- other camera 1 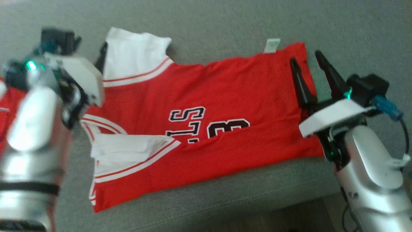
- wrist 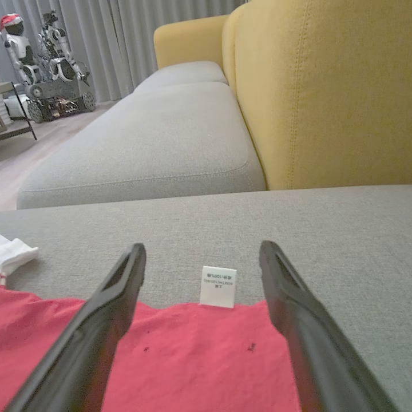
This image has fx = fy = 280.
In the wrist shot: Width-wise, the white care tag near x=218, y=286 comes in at 3cm.
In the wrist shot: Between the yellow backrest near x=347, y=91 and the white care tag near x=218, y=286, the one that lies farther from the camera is the yellow backrest.
